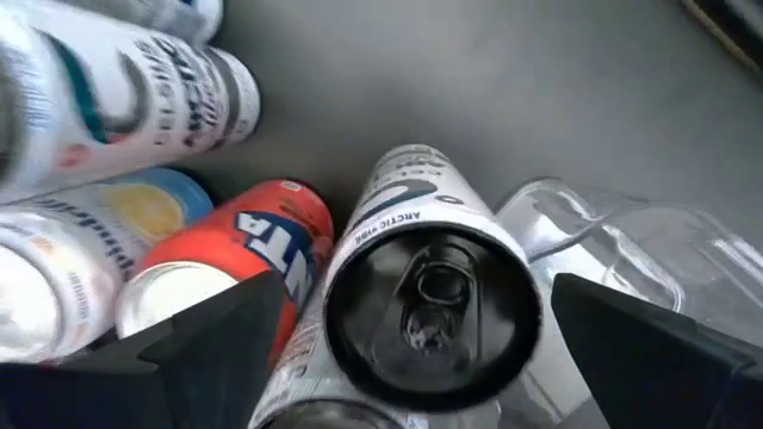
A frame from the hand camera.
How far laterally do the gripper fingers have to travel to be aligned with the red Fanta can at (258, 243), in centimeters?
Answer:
left: 6.1 centimeters
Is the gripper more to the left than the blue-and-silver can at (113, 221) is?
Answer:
no
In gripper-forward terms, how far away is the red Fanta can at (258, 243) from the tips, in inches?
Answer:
1.9 inches
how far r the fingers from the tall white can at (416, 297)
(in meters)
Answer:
0.010 meters
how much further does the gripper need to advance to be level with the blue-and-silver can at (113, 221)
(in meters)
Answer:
0.061 meters
